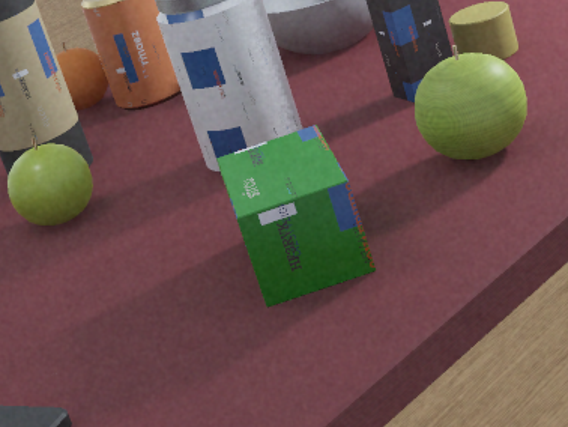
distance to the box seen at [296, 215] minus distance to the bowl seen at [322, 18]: -0.417 m
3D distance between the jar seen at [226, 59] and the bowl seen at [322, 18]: 0.234 m
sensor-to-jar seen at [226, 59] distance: 1.156 m
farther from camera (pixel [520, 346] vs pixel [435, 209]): pixel [520, 346]
